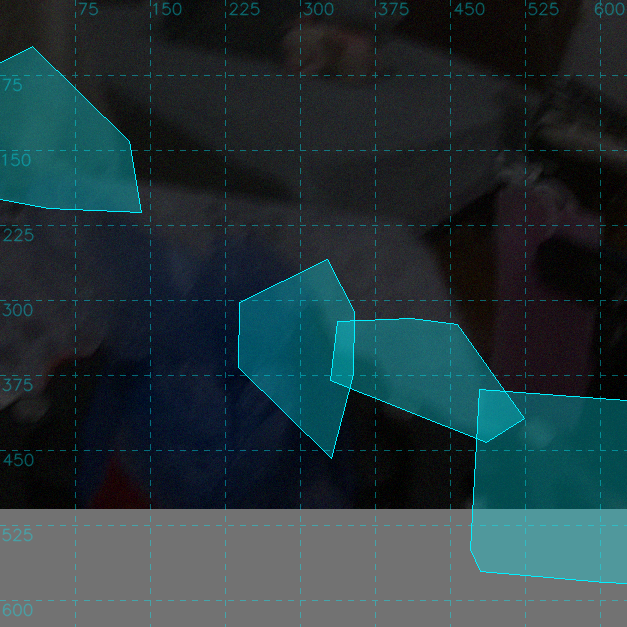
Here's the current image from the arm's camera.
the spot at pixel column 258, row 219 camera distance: 49cm
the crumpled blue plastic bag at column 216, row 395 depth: 11cm
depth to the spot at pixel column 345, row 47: 124cm
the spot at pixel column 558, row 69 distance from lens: 205cm
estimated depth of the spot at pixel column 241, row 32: 140cm
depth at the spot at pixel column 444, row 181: 129cm
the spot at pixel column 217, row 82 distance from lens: 103cm
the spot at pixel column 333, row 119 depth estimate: 96cm
